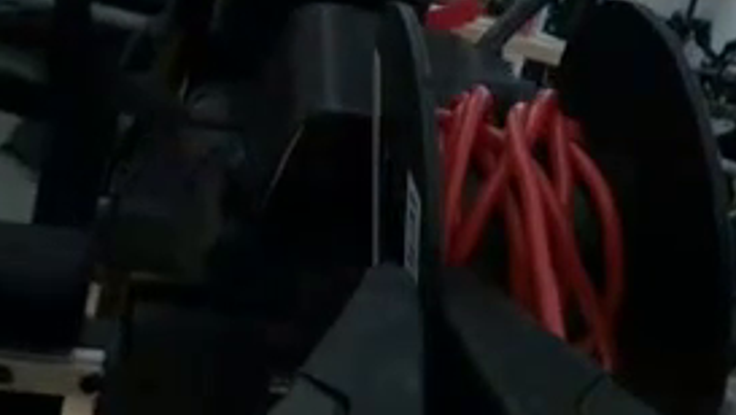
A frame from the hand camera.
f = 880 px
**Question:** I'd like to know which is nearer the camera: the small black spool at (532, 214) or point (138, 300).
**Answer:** The small black spool at (532, 214).

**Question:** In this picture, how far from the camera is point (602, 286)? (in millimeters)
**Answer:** 131mm.

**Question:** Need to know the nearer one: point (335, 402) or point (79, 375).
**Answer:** Point (335, 402).

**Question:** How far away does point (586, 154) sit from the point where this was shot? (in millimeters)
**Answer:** 137mm.

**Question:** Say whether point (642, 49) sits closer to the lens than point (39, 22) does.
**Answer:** Yes.

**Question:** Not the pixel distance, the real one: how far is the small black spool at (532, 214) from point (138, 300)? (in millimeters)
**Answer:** 103mm.

